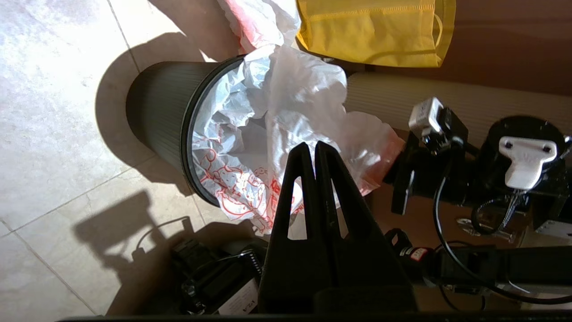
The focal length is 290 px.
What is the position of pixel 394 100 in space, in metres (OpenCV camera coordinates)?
(0.302, -0.178, 0.806)

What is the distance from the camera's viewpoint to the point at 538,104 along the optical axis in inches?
24.96

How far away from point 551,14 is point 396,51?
361 millimetres

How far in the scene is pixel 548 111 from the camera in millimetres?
611

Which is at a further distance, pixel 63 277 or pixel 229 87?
pixel 63 277

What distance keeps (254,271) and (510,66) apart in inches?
33.61

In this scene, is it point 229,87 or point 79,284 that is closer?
point 229,87

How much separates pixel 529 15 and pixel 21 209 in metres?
1.155

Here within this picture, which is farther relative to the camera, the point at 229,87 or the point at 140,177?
the point at 140,177

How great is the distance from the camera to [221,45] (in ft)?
2.232

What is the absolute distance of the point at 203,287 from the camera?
589 mm

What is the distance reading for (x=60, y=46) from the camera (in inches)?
18.15

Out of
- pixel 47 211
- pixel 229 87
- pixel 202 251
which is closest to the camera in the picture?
pixel 229 87

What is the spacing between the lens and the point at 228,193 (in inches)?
16.72

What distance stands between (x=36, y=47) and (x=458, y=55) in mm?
988

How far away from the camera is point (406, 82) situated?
81.5cm

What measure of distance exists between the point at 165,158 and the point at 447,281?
1.938 feet

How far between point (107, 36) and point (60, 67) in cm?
9.1

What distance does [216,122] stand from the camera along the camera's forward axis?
0.412 metres

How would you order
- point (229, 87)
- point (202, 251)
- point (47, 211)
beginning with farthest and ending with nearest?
point (202, 251) > point (47, 211) > point (229, 87)

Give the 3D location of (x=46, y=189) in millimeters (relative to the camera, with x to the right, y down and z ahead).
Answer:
(-419, 45, 503)

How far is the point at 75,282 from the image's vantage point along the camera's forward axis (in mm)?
583

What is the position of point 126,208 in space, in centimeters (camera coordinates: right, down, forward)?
(-34.2, 9.6, 61.9)
